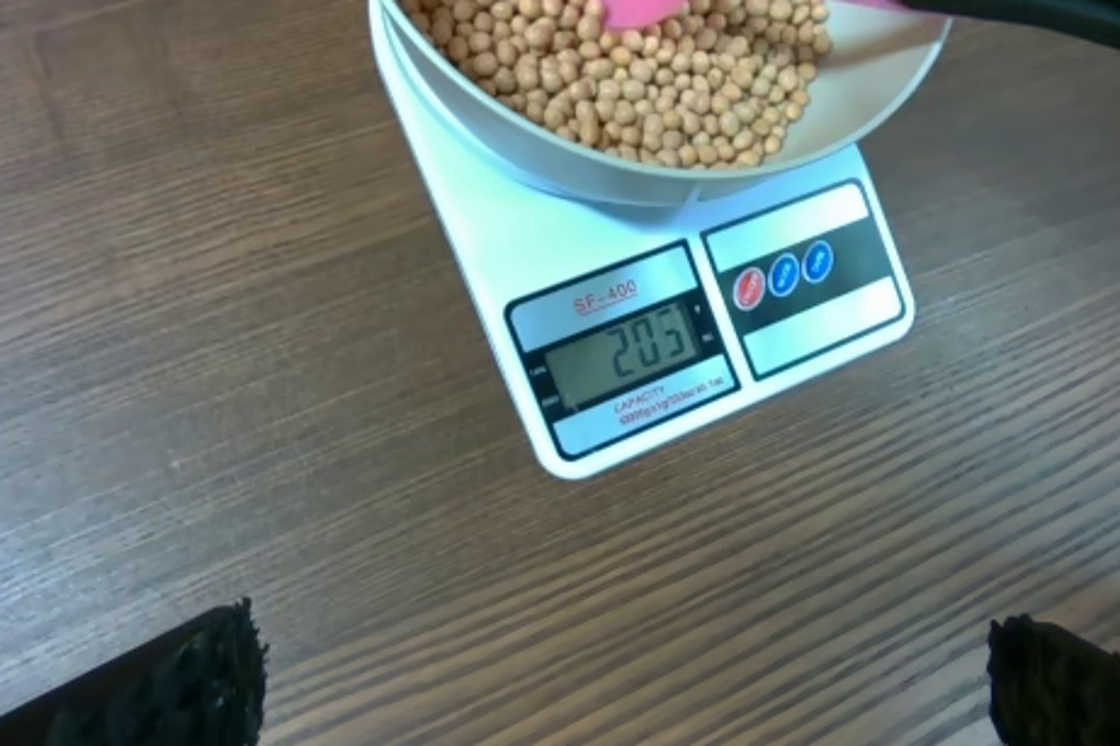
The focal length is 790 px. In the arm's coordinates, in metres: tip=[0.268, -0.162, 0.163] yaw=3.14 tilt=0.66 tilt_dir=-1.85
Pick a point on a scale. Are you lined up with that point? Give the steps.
Scale: pixel (703, 353)
Spot straight below the gripper: (534, 568)
Error right in the picture ≈ 0.054 m
Error up in the picture ≈ 0.072 m
Picture right, in the arm's axes = (cos(yaw), sin(yaw)) = (cos(3.14), sin(3.14)) = (-1.000, 0.002)
Picture up, in the arm's axes = (-sin(yaw), cos(yaw)) = (-0.002, -1.000)
Move = error right · picture right + error up · picture up = 0.054 · (-1.000, 0.002) + 0.072 · (-0.002, -1.000) = (-0.054, -0.072) m
New position = tip + move = (0.268, -0.162) + (-0.054, -0.072) = (0.214, -0.234) m
Length of the move = √((-0.054)² + (-0.072)²) = 0.090 m
Lined up (within 0.02 m)? 0.090 ≥ 0.02, so no
